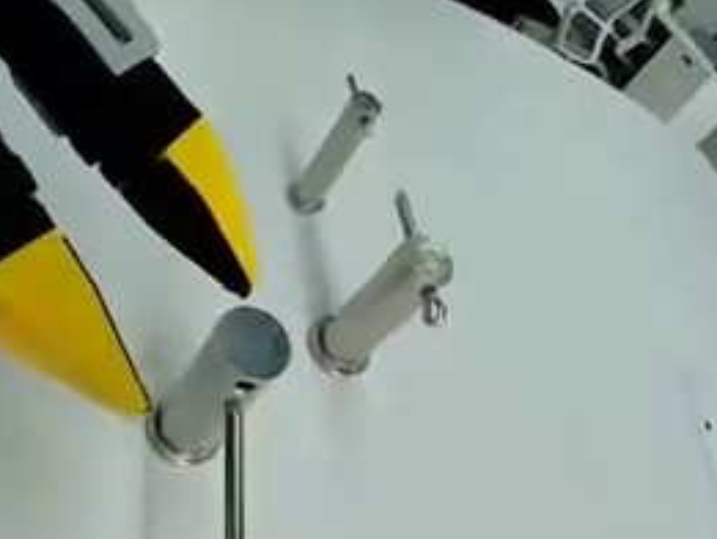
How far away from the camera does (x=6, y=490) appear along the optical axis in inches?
5.37

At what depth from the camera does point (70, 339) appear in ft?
0.35

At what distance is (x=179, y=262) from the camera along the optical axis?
215 mm

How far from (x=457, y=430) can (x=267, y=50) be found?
244 mm

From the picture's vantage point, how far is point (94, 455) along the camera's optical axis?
0.16 meters

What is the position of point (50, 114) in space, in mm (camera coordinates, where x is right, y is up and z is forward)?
(-77, 43, 133)

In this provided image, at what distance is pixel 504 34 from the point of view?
61.5cm

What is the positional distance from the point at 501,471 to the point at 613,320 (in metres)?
0.18

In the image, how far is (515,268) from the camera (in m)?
0.33

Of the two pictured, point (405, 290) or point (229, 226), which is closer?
point (229, 226)

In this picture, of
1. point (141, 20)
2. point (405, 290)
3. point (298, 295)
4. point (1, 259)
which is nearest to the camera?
point (1, 259)

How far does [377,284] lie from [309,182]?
8.0 cm

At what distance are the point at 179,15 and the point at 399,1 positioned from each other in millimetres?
257

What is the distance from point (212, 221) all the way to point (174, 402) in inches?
2.13

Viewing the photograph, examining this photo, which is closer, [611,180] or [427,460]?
[427,460]

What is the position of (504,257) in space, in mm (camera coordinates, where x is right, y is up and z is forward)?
(85, 8, 333)

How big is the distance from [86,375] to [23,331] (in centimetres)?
1.7

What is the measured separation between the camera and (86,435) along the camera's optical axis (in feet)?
0.52

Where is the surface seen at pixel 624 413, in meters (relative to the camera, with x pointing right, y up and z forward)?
(0.165, -0.078, 0.318)

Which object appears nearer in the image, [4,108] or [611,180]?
[4,108]

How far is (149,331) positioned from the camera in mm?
192

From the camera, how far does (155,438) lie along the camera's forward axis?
0.561ft

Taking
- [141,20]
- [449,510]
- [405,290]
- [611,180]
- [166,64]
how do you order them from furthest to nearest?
1. [611,180]
2. [166,64]
3. [449,510]
4. [405,290]
5. [141,20]
